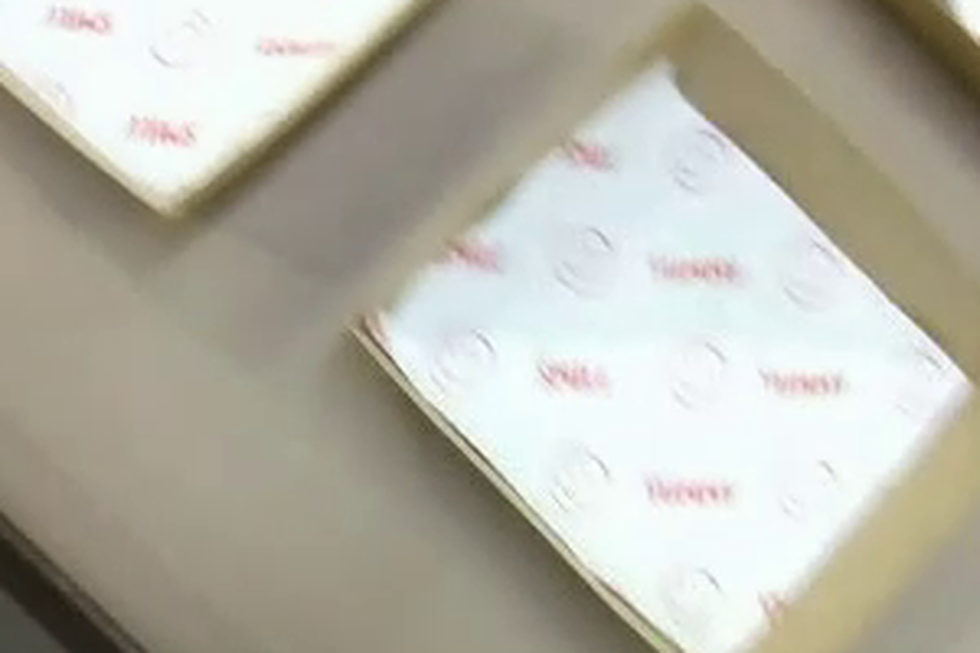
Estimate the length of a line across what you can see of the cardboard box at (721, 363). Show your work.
Actual size: about 15.0 cm
Opposite edges: (514, 156), (920, 562)
Size in pixels = sqrt((920 - 514)^2 + (562 - 156)^2) = 574 px
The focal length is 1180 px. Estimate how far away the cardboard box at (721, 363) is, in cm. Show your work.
Depth = focal length * actual size / size in pixels = 1180 * 15.0 / 574 = 30.8 cm
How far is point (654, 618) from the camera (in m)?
0.304
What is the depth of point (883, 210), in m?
0.294
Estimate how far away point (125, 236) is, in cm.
30.5
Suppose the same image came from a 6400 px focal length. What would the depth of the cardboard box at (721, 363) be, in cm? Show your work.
Depth = focal length * actual size / size in pixels = 6400 * 15.0 / 574 = 167.2 cm
